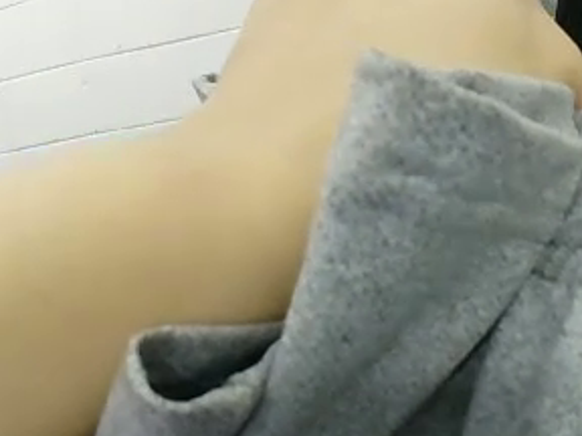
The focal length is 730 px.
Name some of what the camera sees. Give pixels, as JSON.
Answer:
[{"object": "grey fabric", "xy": [550, 382]}]

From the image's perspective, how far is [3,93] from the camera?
6.020 feet

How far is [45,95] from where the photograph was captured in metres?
1.814

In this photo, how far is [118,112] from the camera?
1.790m

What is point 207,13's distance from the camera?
1680 mm

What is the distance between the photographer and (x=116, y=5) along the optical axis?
5.613ft
